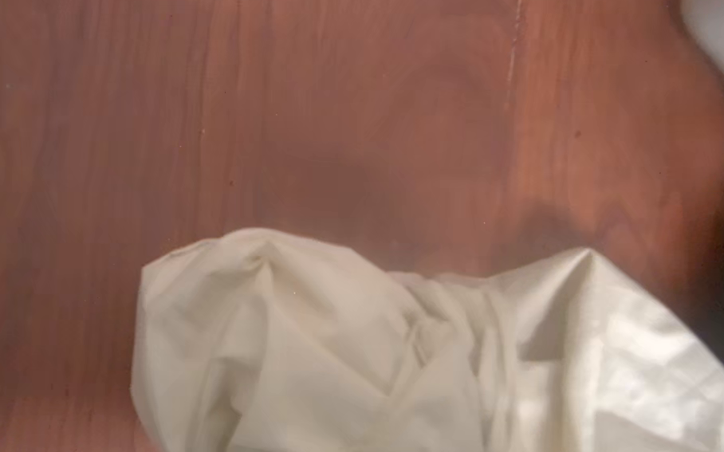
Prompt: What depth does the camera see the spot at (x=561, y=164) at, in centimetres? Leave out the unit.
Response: 18.7

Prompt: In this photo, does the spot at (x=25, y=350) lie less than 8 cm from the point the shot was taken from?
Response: No

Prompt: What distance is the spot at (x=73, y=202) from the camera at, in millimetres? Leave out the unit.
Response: 133

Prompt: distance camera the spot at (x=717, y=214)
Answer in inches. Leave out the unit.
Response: 8.1

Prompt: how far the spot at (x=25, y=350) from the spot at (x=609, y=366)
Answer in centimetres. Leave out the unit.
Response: 14.7

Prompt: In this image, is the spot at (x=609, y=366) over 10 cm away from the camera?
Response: Yes

